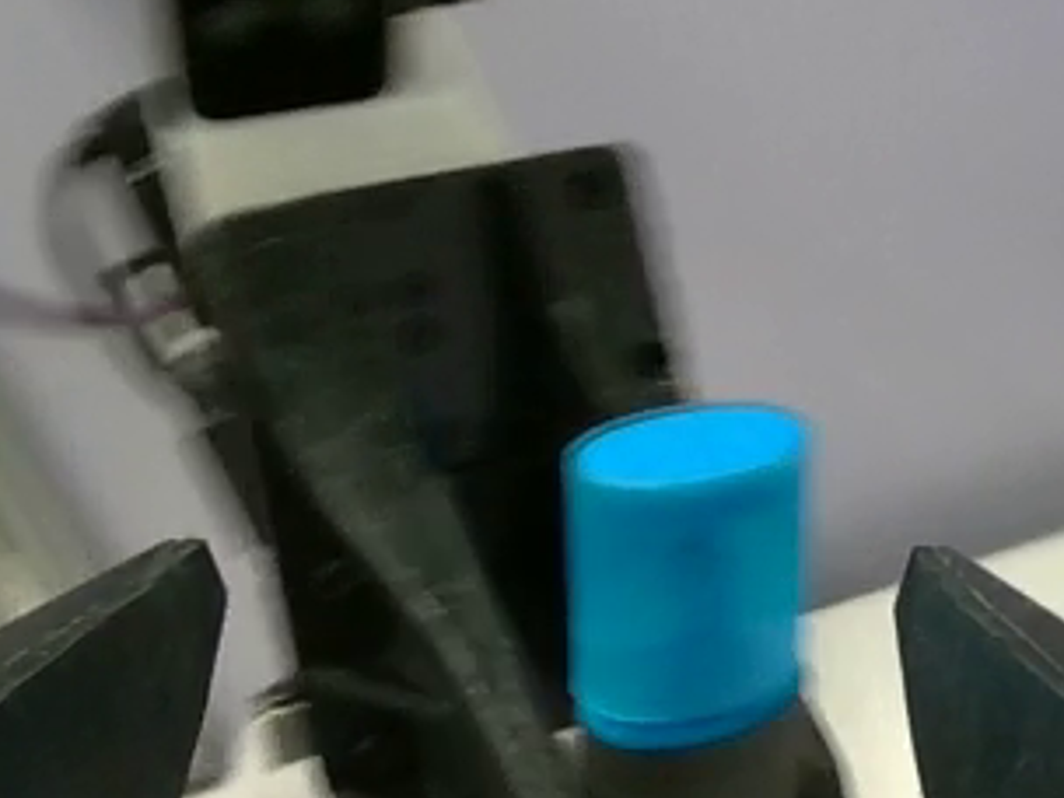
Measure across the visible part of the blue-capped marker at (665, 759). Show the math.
Actual size ~ 2.4 cm
Opposite edges: (586, 759), (796, 759)
Apparent size = 796 - 586 = 210 px
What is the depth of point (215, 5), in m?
0.220
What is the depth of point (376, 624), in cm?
22.0
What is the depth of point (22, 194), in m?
0.695
